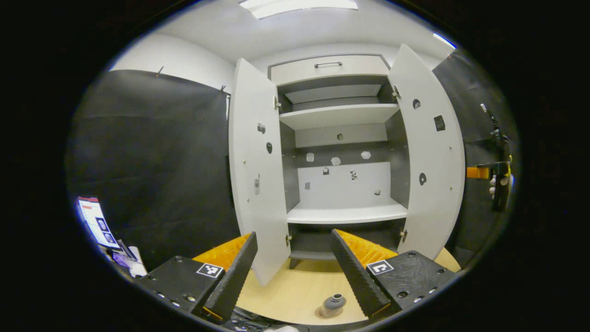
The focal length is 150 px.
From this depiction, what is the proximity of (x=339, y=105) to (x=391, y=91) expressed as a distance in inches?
12.25

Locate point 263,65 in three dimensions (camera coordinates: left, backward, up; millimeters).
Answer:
(385, -1394, 1458)

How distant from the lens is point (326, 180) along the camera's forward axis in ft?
2.45

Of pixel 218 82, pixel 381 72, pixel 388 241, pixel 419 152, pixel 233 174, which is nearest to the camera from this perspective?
pixel 233 174

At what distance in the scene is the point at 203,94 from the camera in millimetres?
815

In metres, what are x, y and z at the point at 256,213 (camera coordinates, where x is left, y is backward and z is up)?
(0.096, -0.342, -0.127)

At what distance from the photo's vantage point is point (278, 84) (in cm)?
49.4

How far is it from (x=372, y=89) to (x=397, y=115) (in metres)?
0.20

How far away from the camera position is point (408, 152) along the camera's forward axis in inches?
15.93

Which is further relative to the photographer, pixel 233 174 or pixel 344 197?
pixel 344 197

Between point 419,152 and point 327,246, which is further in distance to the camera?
point 327,246

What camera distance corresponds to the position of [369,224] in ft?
2.24

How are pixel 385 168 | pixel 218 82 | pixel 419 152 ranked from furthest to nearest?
pixel 218 82, pixel 385 168, pixel 419 152

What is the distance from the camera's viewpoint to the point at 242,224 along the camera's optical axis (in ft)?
0.94

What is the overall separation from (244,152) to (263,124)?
136mm

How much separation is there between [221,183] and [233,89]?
909 mm

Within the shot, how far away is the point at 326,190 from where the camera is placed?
0.75 meters

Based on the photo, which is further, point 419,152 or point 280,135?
point 280,135

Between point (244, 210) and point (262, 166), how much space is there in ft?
0.47

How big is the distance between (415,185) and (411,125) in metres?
0.22

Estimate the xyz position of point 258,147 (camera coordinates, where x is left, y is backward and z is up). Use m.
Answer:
(0.095, -0.374, 0.061)

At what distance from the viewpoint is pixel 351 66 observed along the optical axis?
1.351 feet

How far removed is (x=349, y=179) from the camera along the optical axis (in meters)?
0.71
